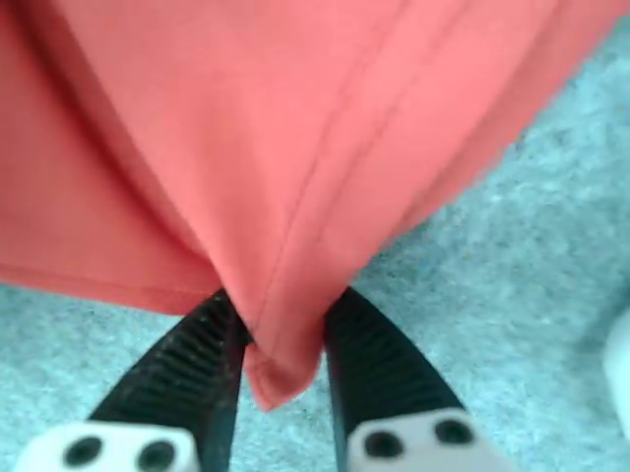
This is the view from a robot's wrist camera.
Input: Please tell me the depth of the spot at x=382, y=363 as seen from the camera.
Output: The camera is 95mm from the spot at x=382, y=363.
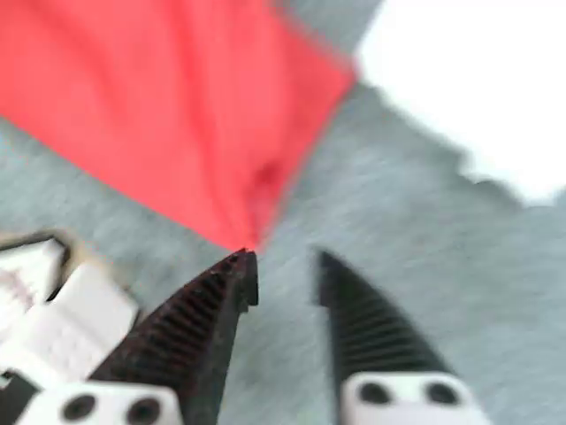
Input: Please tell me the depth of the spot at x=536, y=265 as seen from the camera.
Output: The camera is 283mm from the spot at x=536, y=265.
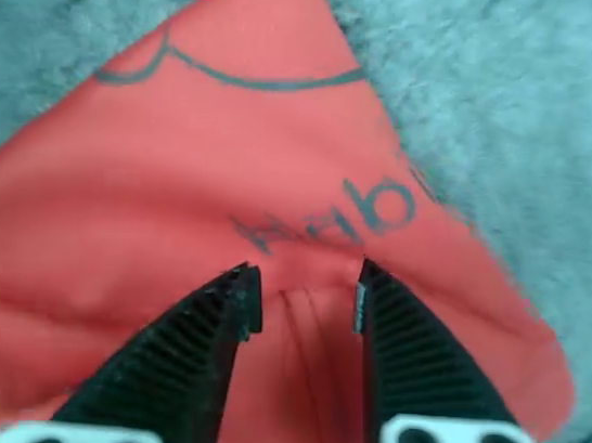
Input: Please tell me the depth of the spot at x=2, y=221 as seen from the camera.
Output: The camera is 134mm from the spot at x=2, y=221.
